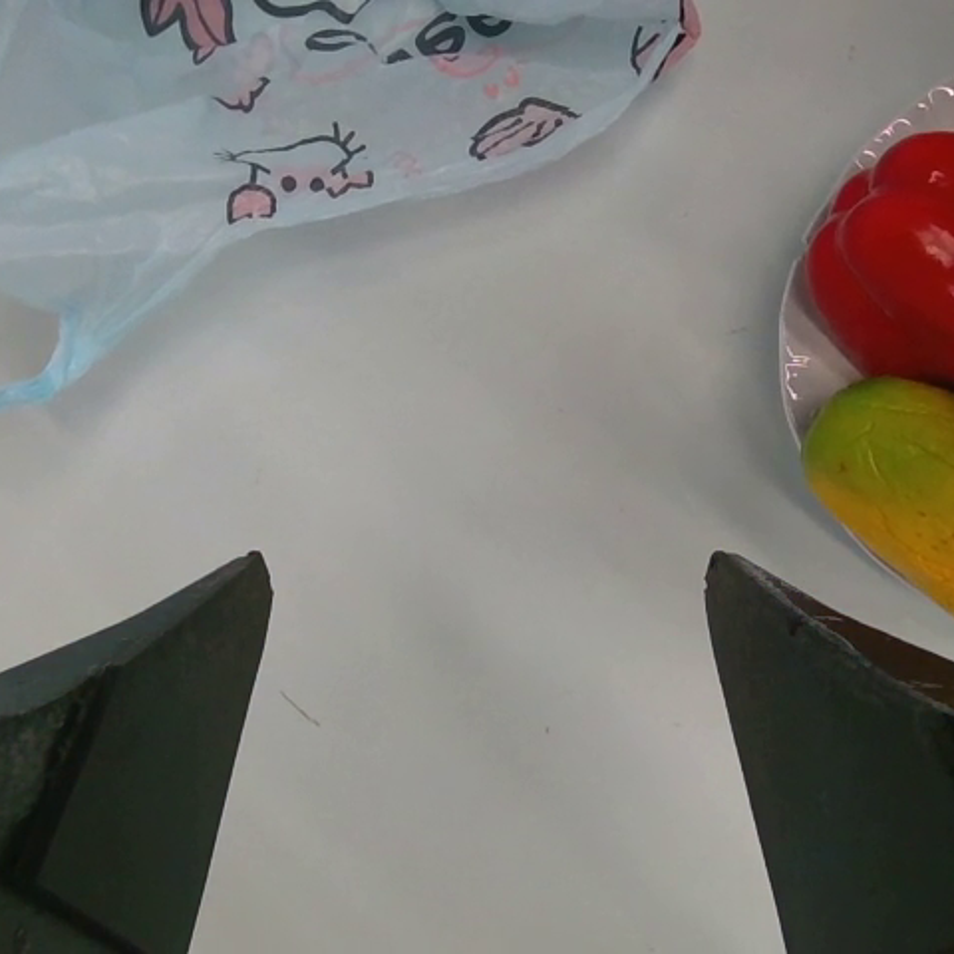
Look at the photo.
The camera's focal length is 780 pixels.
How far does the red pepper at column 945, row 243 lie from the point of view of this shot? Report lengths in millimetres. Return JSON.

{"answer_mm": 216}

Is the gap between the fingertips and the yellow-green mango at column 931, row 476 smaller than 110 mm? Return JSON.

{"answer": false}

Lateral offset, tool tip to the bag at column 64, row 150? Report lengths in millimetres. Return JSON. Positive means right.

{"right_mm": -164}

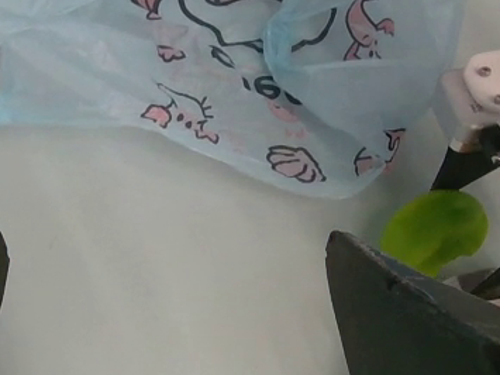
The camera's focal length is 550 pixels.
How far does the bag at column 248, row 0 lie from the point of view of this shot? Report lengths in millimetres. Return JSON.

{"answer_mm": 492}

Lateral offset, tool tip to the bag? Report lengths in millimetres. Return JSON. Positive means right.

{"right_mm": 73}

